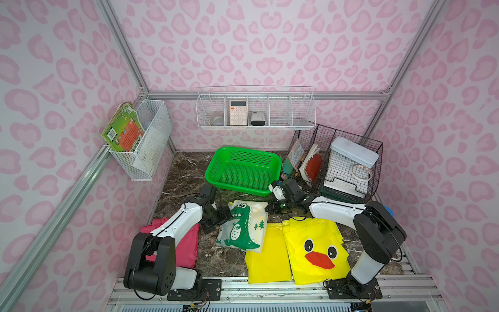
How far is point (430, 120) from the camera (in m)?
0.78
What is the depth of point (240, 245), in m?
0.82
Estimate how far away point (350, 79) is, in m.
0.93
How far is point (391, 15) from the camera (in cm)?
74.7
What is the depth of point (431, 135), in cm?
77.4
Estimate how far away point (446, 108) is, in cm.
71.1
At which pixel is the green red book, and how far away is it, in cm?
(125, 131), 73.9 cm
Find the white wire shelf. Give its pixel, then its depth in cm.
(228, 107), 95.0 cm
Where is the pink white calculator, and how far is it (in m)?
(238, 109), 0.954 m
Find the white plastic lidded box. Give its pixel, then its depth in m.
(349, 163), 0.887 m
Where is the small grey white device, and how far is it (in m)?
(257, 118), 0.927 m
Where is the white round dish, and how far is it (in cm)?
(218, 120), 94.5 cm
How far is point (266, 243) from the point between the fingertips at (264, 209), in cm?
14.6
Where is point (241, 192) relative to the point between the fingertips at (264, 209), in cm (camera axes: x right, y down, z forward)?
-12.1, -5.7, 14.0
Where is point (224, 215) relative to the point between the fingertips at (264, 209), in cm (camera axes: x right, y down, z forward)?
-16.7, 0.3, -10.1
